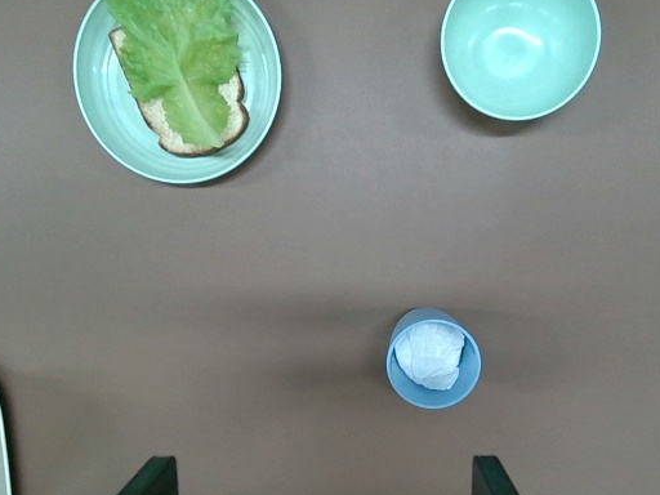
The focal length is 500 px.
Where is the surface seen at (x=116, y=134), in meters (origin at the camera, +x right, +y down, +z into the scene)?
(-0.210, -0.111, 0.511)

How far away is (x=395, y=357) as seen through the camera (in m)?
0.472

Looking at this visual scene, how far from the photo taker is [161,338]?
1.784 feet

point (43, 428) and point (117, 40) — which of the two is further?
point (43, 428)

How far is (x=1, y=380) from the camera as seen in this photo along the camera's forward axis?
0.567 metres

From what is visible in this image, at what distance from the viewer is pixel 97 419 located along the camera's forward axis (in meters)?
0.561

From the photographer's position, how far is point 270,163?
514 mm

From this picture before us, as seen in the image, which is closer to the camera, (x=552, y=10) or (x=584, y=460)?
(x=552, y=10)

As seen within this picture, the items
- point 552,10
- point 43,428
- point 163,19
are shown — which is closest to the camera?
point 552,10

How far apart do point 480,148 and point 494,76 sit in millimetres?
67

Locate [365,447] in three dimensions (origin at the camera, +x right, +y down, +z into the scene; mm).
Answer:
(39, 220, 535)

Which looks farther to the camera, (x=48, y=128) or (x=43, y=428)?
(x=43, y=428)

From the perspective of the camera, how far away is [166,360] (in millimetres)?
546

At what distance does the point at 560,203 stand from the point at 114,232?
459 millimetres

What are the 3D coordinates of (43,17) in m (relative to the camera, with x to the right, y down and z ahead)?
(-0.283, -0.227, 0.522)

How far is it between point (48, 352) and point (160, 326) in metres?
0.132

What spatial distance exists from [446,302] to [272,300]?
18.2 cm

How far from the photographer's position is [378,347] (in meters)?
0.522

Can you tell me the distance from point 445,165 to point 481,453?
0.311 meters

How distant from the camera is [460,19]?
1.486 feet

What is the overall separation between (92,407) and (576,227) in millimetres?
556

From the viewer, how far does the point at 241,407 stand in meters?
0.543

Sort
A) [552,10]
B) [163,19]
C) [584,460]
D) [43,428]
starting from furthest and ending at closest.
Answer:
[43,428], [584,460], [163,19], [552,10]
